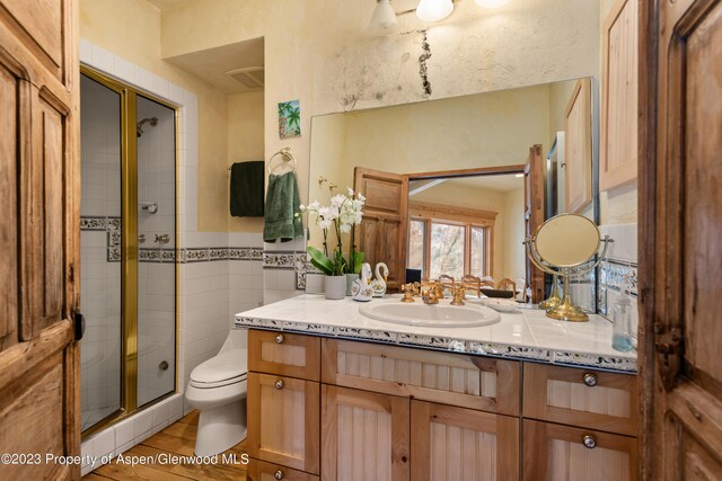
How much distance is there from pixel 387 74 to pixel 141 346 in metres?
2.14

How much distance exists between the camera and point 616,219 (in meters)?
1.20

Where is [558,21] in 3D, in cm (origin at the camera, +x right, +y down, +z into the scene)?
(85, -94, 145)

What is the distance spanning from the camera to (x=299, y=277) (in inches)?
75.7

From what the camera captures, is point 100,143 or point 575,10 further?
point 100,143

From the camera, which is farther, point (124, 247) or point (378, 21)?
point (124, 247)

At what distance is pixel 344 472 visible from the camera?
3.90 ft

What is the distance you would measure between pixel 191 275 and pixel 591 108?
2361 millimetres

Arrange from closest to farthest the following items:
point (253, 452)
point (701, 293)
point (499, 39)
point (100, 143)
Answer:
point (701, 293), point (253, 452), point (499, 39), point (100, 143)

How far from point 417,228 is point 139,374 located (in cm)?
187

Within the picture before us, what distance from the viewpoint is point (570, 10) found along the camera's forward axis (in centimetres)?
143

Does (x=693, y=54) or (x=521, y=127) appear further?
(x=521, y=127)

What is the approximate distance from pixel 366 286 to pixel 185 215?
53.1 inches

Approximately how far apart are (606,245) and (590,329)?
1.08 ft

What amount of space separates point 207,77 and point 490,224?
6.94ft

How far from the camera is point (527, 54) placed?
1498 millimetres

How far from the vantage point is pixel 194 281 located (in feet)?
7.38

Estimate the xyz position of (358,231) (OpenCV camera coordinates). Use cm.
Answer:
(-2, -5, 182)

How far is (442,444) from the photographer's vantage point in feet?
3.50

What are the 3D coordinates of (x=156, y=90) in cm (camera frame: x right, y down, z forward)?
(-124, -91, 204)

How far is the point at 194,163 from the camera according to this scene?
2.27 m

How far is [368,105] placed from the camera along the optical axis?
70.2 inches

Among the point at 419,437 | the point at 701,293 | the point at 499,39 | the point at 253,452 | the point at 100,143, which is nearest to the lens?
the point at 701,293
